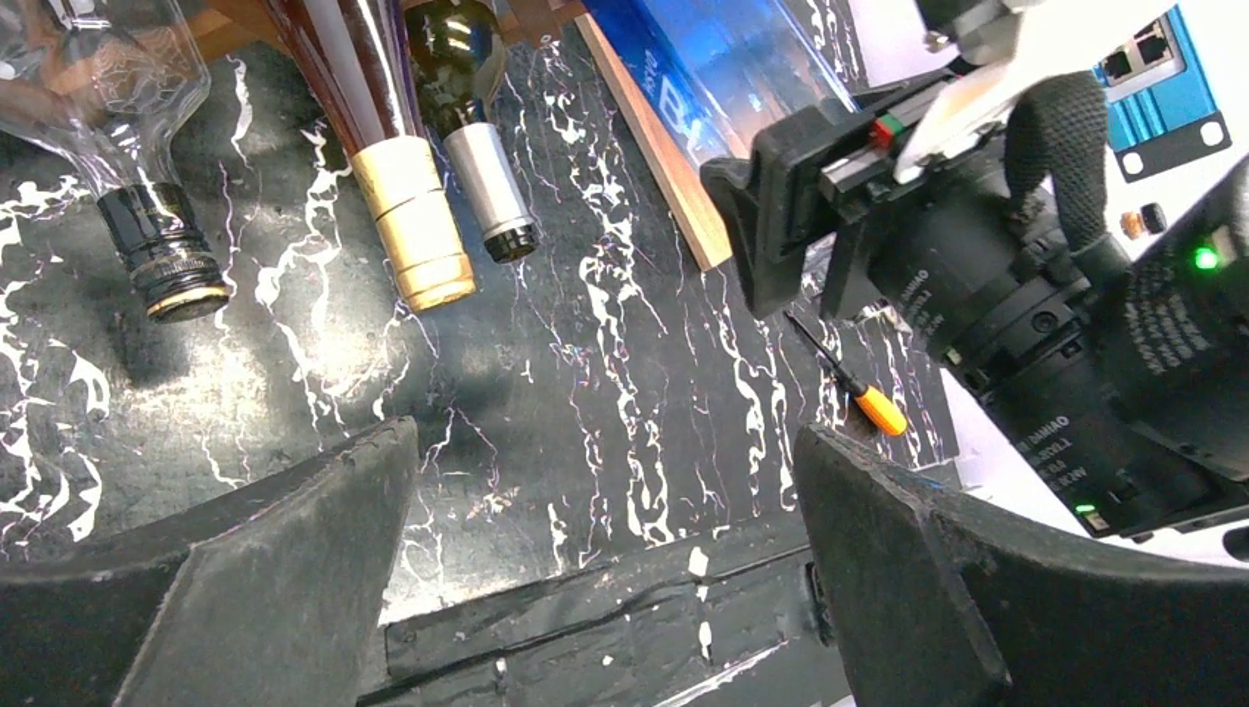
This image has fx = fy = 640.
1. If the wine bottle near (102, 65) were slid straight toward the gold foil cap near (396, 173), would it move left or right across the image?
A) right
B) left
A
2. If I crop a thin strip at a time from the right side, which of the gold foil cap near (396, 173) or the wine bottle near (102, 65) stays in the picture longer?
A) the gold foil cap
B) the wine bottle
B
